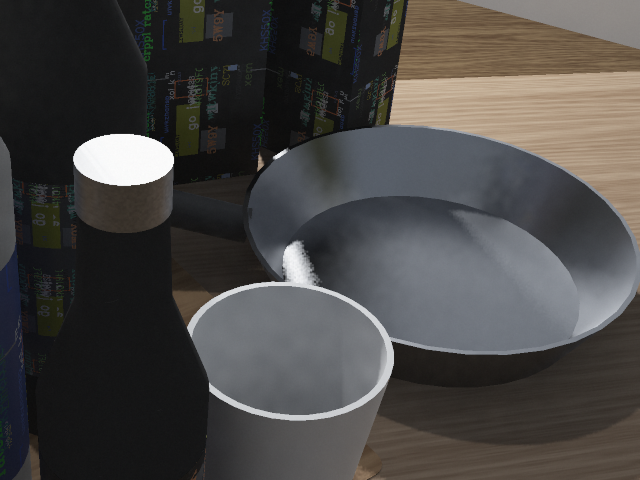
What's the depth to the pan at (438, 245) in cm?
The pan at (438, 245) sits about 71.8 cm away.
What's the depth to the spot at (181, 427) in cm?
The spot at (181, 427) sits about 37.2 cm away.
What's the depth to the spot at (471, 50) in cm?
The spot at (471, 50) sits about 273.5 cm away.
What's the depth to the bottle at (123, 332) in cm?
The bottle at (123, 332) sits about 35.3 cm away.
What's the depth to the spot at (139, 442) in cm?
The spot at (139, 442) sits about 36.4 cm away.
